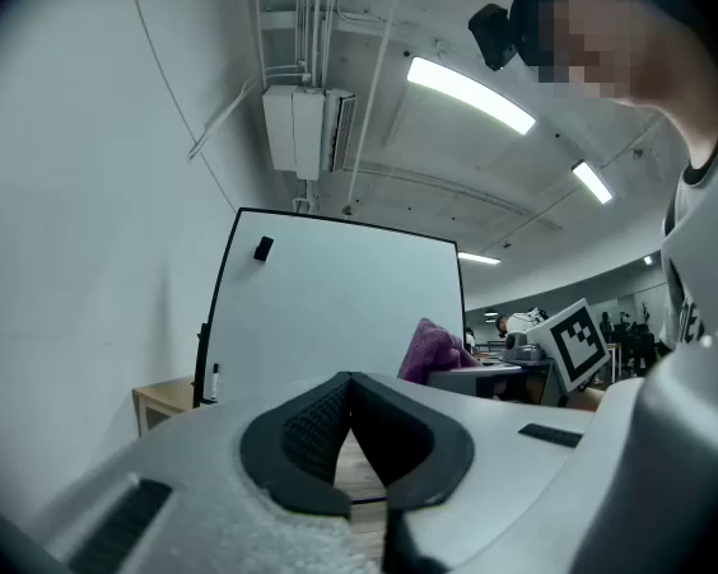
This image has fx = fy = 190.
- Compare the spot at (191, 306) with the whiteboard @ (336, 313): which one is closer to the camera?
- The whiteboard @ (336, 313)
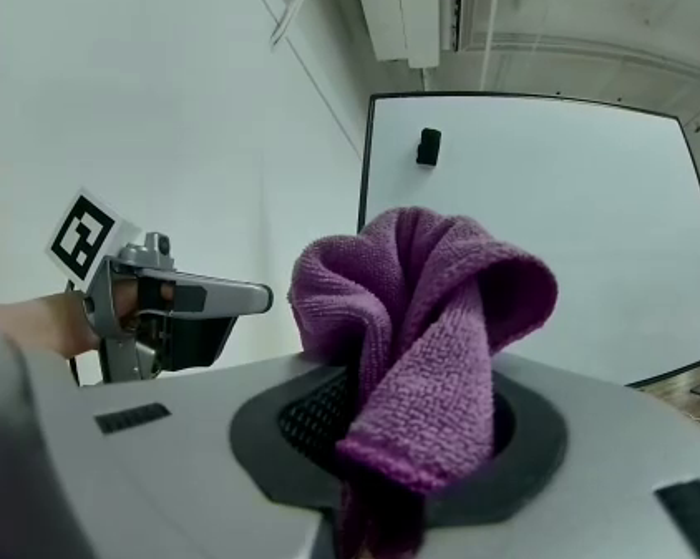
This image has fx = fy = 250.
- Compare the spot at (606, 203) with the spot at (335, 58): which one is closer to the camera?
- The spot at (606, 203)
